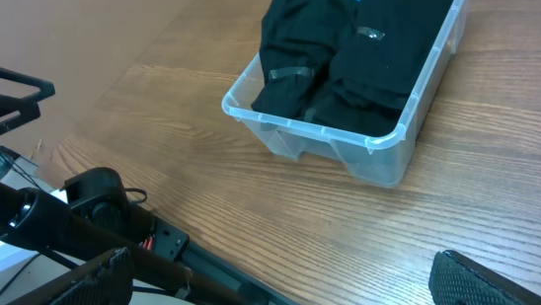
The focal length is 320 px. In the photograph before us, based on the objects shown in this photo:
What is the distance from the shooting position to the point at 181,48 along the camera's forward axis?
97.8 centimetres

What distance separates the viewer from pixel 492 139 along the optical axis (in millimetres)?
423

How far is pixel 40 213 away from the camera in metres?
0.23

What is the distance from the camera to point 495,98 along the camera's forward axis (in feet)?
1.49

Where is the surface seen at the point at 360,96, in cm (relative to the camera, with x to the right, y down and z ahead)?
(11.7, -7.3, 40.9)

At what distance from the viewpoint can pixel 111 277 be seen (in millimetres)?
85

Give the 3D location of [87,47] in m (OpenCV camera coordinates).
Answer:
(-0.541, -0.310, 0.958)

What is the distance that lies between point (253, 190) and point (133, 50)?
78.0 centimetres

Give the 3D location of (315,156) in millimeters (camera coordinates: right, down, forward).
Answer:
(75, 7, 533)

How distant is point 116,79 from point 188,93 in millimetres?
377

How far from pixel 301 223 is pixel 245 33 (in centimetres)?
59.4

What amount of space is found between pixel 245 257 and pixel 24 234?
0.30 meters

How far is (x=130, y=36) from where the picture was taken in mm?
1044

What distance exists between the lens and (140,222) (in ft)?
1.72

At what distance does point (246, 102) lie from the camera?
0.51 m

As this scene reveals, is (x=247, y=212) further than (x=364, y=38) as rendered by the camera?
Yes

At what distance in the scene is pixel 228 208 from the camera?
54.8 cm

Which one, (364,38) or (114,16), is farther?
(114,16)

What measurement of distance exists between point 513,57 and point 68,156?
1025mm

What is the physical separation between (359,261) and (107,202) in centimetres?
35.8

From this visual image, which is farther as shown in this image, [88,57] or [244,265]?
[88,57]

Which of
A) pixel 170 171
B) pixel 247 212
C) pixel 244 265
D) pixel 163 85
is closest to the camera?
pixel 244 265

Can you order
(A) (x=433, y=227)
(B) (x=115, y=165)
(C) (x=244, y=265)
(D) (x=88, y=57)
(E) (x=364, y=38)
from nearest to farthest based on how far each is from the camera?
(A) (x=433, y=227)
(E) (x=364, y=38)
(C) (x=244, y=265)
(B) (x=115, y=165)
(D) (x=88, y=57)
